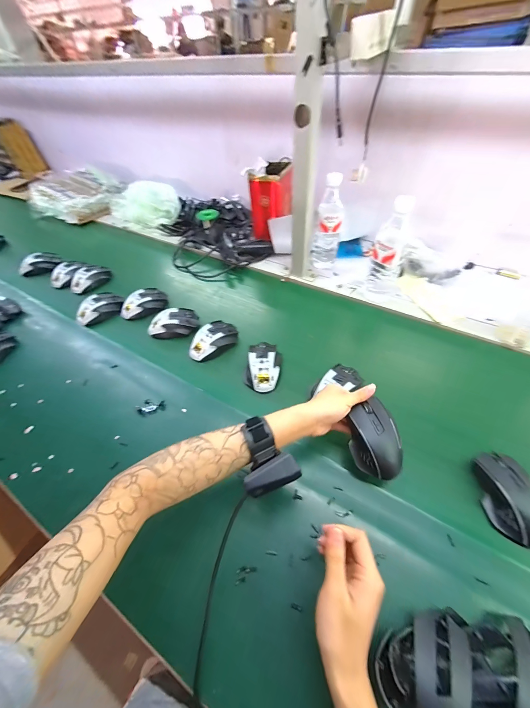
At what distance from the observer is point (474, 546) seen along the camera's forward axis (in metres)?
0.36

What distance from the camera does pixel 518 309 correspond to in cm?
58.2

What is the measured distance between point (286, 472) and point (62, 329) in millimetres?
656

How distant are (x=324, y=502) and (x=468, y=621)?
0.18 metres

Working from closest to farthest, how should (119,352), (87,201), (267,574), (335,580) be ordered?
(335,580)
(267,574)
(119,352)
(87,201)

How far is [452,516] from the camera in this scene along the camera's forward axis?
0.61 m

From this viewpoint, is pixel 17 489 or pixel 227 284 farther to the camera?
pixel 227 284

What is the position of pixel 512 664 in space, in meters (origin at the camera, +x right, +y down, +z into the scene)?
(0.244, 0.305, 0.269)

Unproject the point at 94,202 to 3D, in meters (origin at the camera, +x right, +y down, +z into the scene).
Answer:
(-0.613, -0.544, 0.979)

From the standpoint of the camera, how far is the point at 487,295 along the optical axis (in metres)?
0.64

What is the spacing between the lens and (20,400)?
21.59 inches

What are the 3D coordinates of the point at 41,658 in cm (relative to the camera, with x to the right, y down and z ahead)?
(-15.2, 20.7, 18.6)

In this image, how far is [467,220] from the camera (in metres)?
0.75

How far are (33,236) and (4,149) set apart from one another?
2.105ft

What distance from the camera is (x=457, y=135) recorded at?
2.148 feet

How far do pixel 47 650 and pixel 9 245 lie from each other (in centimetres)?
127.4

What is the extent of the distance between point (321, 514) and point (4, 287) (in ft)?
3.48

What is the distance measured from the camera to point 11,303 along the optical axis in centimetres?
70.9

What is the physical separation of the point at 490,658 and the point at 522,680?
1.08 inches

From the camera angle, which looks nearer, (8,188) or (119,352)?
(119,352)

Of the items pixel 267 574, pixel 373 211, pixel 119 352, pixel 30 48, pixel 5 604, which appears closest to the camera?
pixel 5 604

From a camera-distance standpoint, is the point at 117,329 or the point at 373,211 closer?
the point at 117,329

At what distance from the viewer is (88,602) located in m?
0.22
